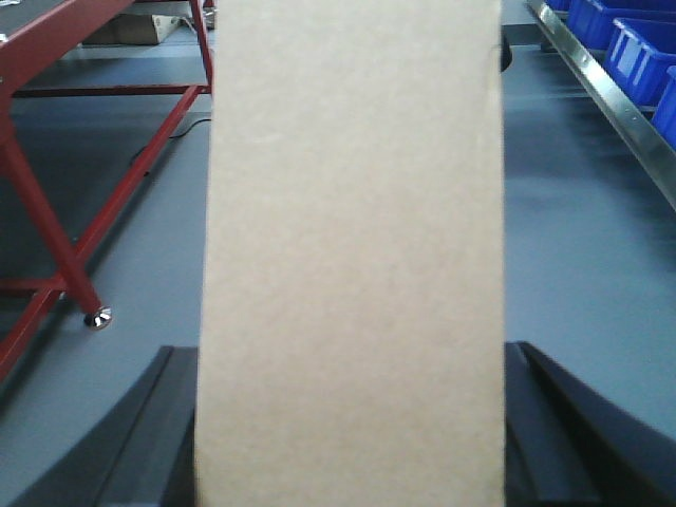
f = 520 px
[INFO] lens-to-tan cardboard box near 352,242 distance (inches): 3
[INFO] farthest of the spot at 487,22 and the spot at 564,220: spot at 564,220
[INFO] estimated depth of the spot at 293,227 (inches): 3
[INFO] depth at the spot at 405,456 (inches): 3
